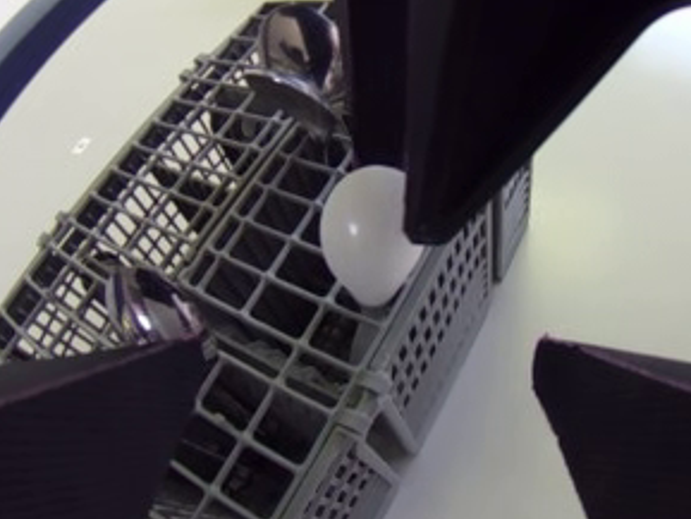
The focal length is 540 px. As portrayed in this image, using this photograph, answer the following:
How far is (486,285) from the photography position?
24.5 cm

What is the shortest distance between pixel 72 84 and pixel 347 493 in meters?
0.510

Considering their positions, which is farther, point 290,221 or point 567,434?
point 290,221

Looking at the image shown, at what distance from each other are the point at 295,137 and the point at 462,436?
0.504 ft

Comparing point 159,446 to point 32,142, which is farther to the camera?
point 32,142

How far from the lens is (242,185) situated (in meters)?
0.186

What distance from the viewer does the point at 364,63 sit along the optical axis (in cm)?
13.8

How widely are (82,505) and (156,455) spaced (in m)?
0.025

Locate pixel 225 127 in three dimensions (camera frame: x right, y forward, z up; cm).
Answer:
(-4.8, 20.6, 5.1)

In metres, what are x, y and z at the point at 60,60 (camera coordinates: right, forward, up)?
(-0.338, 0.544, 0.226)

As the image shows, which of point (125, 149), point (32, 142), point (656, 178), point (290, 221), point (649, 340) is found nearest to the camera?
point (290, 221)

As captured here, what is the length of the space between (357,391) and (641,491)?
0.276ft

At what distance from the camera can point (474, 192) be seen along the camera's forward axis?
0.339ft

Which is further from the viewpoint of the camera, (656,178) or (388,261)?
(656,178)

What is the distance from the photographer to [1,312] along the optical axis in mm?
183

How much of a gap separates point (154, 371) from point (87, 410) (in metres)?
0.022

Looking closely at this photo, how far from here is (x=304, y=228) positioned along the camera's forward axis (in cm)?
17.1

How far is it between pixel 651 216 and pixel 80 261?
0.288 meters

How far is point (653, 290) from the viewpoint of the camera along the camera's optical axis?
0.251 metres

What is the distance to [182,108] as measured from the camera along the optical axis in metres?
0.229

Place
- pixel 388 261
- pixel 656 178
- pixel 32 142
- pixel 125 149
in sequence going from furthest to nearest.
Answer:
pixel 32 142 → pixel 656 178 → pixel 125 149 → pixel 388 261

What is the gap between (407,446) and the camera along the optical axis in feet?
0.705

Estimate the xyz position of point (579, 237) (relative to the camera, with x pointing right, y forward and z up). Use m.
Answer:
(0.128, 0.278, 0.010)
